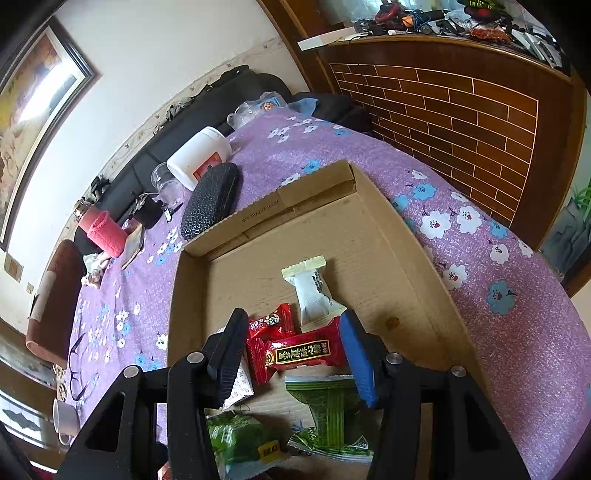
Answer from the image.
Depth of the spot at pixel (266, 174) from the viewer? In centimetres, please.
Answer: 30.3 cm
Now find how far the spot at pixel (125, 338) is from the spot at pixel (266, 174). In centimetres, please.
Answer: 32.9 cm
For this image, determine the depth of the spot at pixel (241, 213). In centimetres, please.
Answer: 22.1 cm
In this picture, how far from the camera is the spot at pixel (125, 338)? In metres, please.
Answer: 0.260 m
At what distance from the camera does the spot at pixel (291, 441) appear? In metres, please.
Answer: 0.102 m
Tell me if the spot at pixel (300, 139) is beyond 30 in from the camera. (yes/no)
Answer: no
